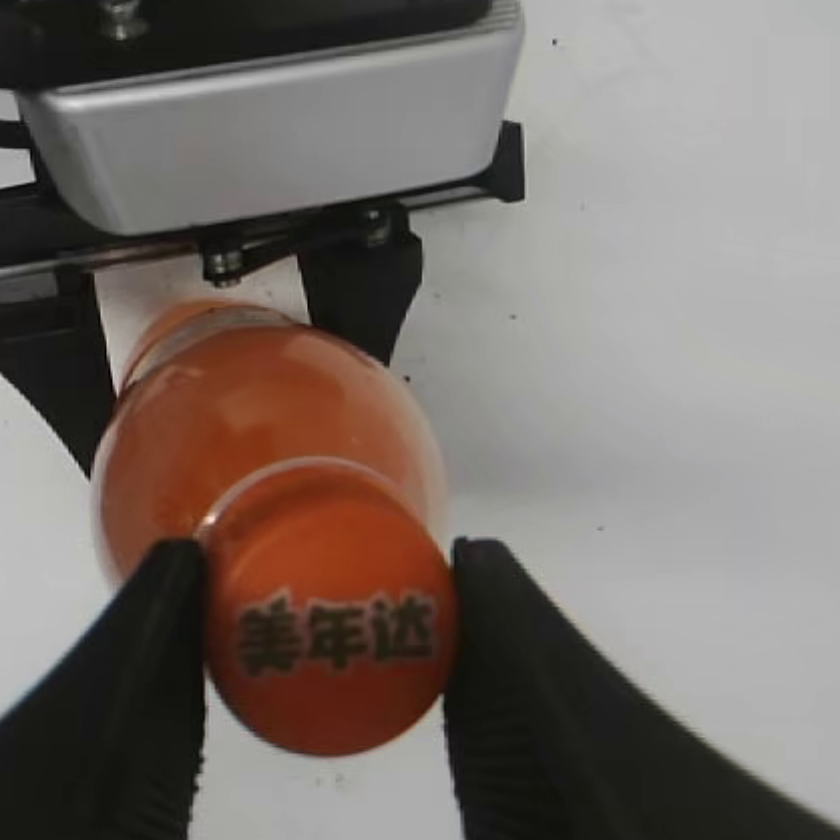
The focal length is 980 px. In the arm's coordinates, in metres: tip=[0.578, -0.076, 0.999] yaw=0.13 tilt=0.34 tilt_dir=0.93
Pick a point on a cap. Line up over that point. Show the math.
Cap: at (330, 621)
Going straight down, the gripper lands at: (330, 621)
Gap right in the picture ~ -0.003 m
Gap up in the picture ~ 0.005 m
Picture right, in the arm's axes = (cos(yaw), sin(yaw)) = (cos(0.13), sin(0.13)) = (0.992, 0.130)
Picture up, in the arm's axes = (-sin(yaw), cos(yaw)) = (-0.130, 0.992)
Move = gap right * picture right + gap up * picture up = -0.003 * (0.992, 0.130) + 0.005 * (-0.130, 0.992) = (-0.004, 0.005) m
New position = tip + move = (0.578, -0.076) + (-0.004, 0.005) = (0.574, -0.071) m
Distance to move = sqrt((-0.004)**2 + 0.005**2) = 0.006 m
Lined up to begin with (within 0.02 m)? 0.006 < 0.02, so yes
